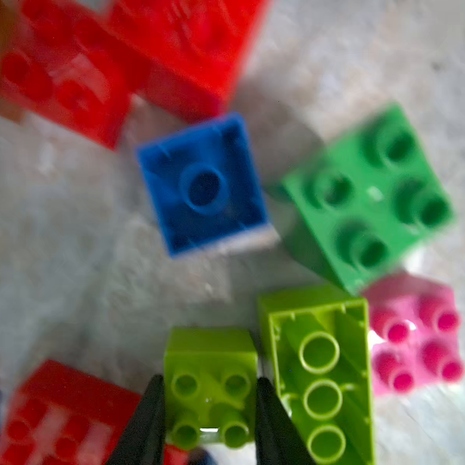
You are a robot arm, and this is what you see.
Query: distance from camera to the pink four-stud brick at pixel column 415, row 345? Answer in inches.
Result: Looks like 3.7 inches.
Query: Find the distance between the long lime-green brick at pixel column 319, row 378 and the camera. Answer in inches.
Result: 3.7 inches.
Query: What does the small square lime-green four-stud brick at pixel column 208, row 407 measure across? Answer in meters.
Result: My estimate is 0.031 meters.
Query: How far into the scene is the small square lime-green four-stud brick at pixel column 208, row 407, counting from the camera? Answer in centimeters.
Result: Depth: 8.8 centimeters.
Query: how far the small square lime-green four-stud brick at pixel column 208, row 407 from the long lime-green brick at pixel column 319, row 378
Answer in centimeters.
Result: Looks like 4.1 centimeters.
